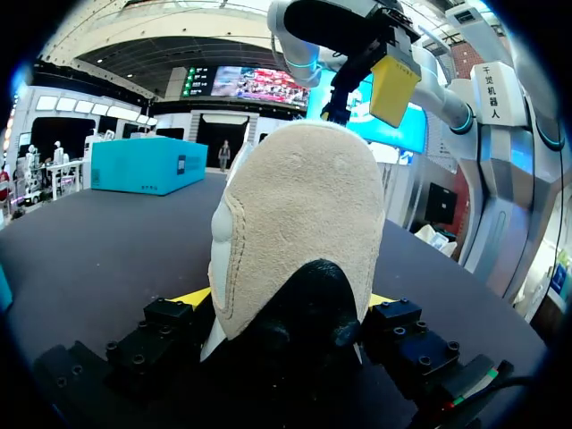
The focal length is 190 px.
Quick one: how much further out is the spot at pixel (x=192, y=251) than the spot at pixel (x=153, y=256)?

about 0.030 metres

I'd like to know the distance between the spot at pixel (x=435, y=169) and the spot at pixel (x=253, y=128).

about 5.075 metres

What's the 3D distance the spot at pixel (x=192, y=251) to the spot at pixel (x=351, y=308)?

about 0.184 metres

What's the difference between how far the spot at pixel (x=435, y=169) is and how far the spot at pixel (x=351, y=308) is from the camera?

about 1.309 metres

2.8 metres — is the spot at pixel (x=253, y=128) closer than that to the camera? (yes/no)

no

Estimate how far from the lens the spot at pixel (x=221, y=178) is.

about 0.799 metres

Estimate the true distance between the spot at pixel (x=221, y=178) and the spot at pixel (x=153, y=256).

about 0.688 metres

does the spot at pixel (x=406, y=251) exceed 0.41 metres in distance from the camera
(yes/no)

no

